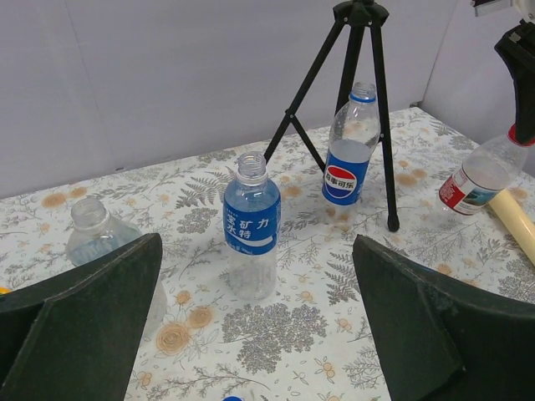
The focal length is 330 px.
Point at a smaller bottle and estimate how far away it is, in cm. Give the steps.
Pixel: (495, 163)
Edge pixels: (467, 158), (502, 189)
Span in the image = √((502 − 467)² + (189 − 158)²) = 47 px
Real span ≈ 6.1 cm
Depth = focal length × real span ÷ span in the image = 330 × 6.1 ÷ 47 = 42.8 cm
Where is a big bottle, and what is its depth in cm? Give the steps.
Pixel: (354, 138)
Edge pixels: (329, 150), (370, 156)
Span in the image = √((370 − 329)² + (156 − 150)²) = 41 px
Real span ≈ 5.4 cm
Depth = focal length × real span ÷ span in the image = 330 × 5.4 ÷ 41 = 43.5 cm
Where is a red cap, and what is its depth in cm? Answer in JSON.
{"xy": [512, 134], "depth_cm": 39.7}
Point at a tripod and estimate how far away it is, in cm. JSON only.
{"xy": [361, 14], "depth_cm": 39.6}
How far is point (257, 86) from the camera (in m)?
0.660
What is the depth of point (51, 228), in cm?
52.7
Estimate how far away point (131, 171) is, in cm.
64.0
